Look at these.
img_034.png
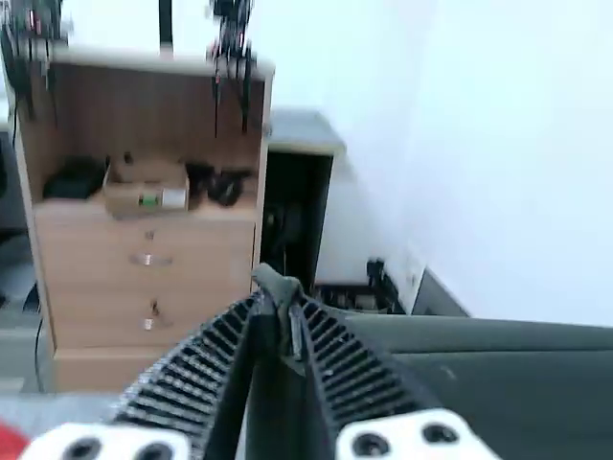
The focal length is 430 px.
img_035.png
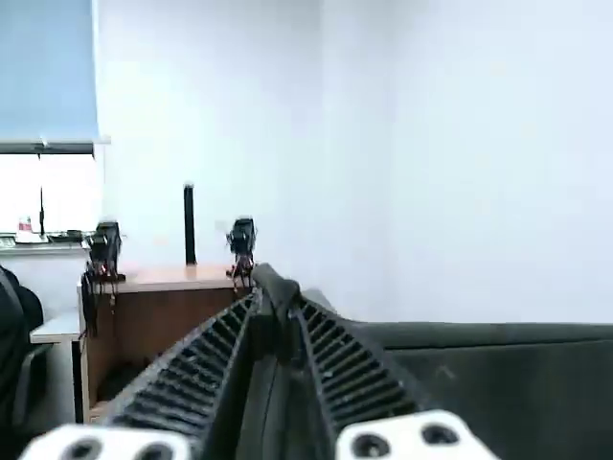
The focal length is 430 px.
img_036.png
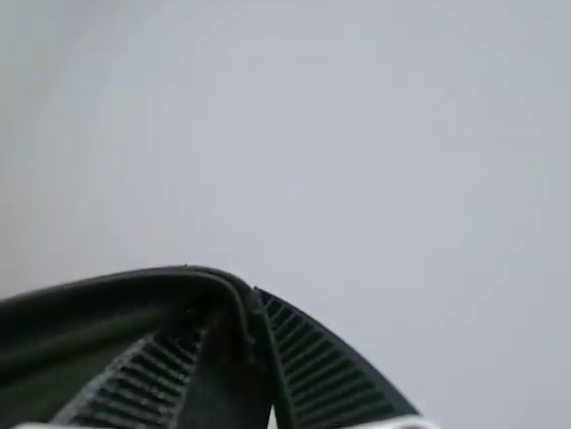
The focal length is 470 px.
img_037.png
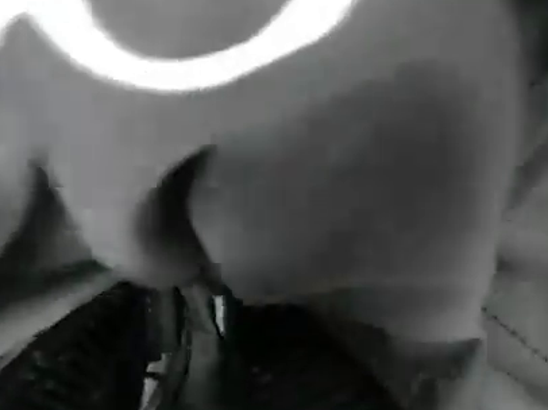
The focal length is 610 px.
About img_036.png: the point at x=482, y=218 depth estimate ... 1.6 ft
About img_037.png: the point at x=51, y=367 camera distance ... 0.3 ft
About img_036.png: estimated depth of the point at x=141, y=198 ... 1.9 ft
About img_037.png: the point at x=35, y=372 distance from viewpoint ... 0.3 ft
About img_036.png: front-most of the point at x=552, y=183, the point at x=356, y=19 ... The point at x=552, y=183
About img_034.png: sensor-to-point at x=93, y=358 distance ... 4.1 ft
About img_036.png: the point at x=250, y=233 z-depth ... 1.7 ft
